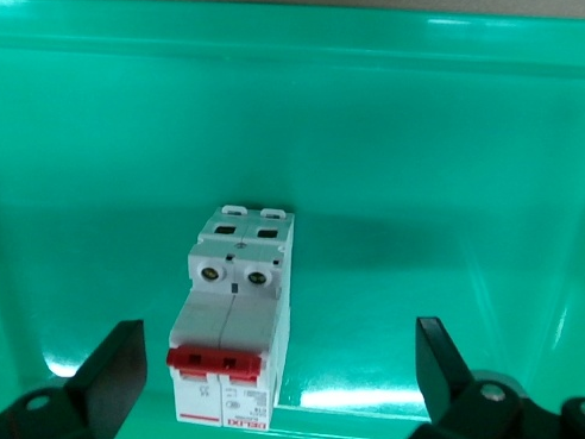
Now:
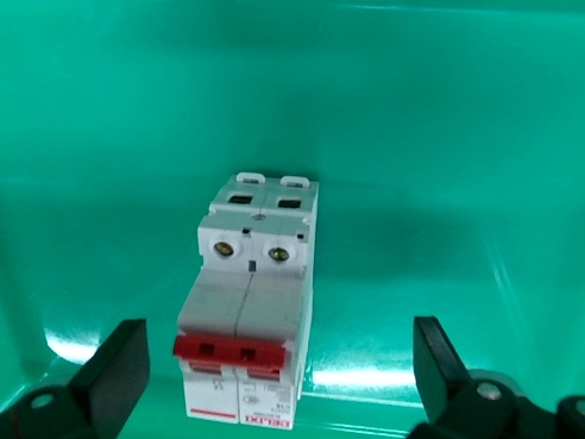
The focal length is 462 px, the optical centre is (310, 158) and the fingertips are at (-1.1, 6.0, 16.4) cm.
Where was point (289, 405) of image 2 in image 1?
[265, 408]
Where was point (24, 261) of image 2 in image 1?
[26, 283]
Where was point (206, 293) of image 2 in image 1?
[194, 311]
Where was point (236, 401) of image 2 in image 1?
[219, 406]
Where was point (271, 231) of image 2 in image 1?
[251, 258]
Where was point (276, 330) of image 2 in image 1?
[254, 342]
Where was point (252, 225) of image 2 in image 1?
[235, 252]
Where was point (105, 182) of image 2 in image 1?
[104, 211]
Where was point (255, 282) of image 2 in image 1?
[236, 302]
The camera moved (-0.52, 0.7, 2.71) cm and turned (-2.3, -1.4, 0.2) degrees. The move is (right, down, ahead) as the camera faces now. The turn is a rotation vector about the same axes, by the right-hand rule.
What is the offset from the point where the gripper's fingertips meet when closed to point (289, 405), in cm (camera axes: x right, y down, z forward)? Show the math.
Match in image 1: (265, 408)
Lens distortion: small
With the camera's turn undone = (265, 408) rotated by (2.3, 1.4, -0.2) degrees = (278, 384)
Shift in y = 384 - 405 = -21 px
Pixels from centre = 384 - 158 = 226 px
Depth = (focal length * move down - pixels from centre * move ahead) / shift = (462 * 0.7 - 226 * 2.71) / (-21) = (323.4 - 612.46) / (-21) = -289.06 / (-21) = 13.8 cm
Right of the camera = (x - centre x) * depth / focal length = (289 - 310) * 13.8 / 462 = -0.6 cm
Down from the camera = (y - centre y) * depth / focal length = (405 - 158) * 13.8 / 462 = 7.4 cm
From the fingertips = (right, down, depth) - fingertips = (-0.6, 7.4, 13.8) - (-1.1, 6.0, 16.4) = (0.5, 1.4, -2.6) cm
Between the fingers? maybe
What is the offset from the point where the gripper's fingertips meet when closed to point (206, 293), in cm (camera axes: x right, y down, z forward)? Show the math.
Match in image 1: (194, 311)
Lens distortion: small
With the camera's turn undone = (194, 311) rotated by (2.3, 1.4, -0.2) degrees = (208, 290)
Shift in y = 290 - 293 = -3 px, too small to triangulate
Depth ≈ 14.4 cm
Right of the camera = (x - centre x) * depth / focal length = (206 - 310) * 14.4 / 462 = -3.2 cm
Down from the camera = (y - centre y) * depth / focal length = (293 - 158) * 14.4 / 462 = 4.2 cm
From the fingertips = (right, down, depth) - fingertips = (-3.2, 4.2, 14.4) - (-1.1, 6.0, 16.4) = (-2.1, -1.8, -2.0) cm
Between the fingers? no
